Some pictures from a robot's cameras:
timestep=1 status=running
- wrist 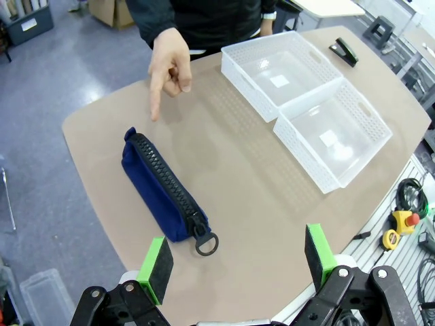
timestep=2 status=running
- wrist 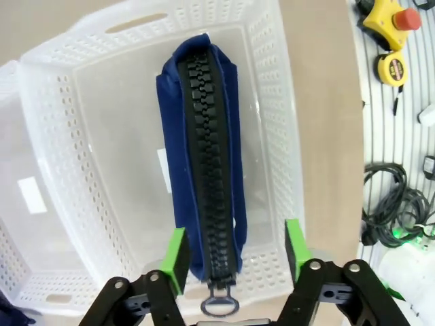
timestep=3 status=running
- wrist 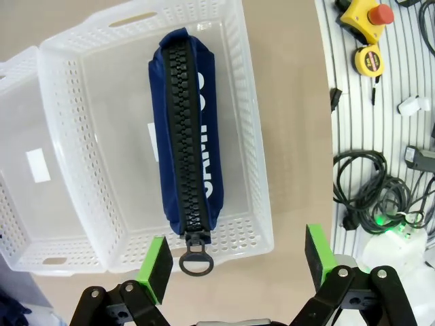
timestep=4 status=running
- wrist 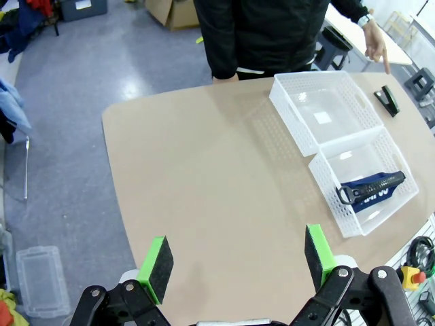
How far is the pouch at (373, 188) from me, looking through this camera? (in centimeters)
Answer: Approx. 45.9 centimeters.
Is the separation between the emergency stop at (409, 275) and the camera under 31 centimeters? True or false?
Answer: False.
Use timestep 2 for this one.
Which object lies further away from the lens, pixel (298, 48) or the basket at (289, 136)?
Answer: Pixel (298, 48).
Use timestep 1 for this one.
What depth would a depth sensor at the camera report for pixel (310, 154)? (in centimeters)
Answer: Approx. 49.3 centimeters.
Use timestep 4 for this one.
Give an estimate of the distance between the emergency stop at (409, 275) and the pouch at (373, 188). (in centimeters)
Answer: Approx. 42.8 centimeters.
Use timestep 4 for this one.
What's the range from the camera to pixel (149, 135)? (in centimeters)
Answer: Approx. 51.7 centimeters.
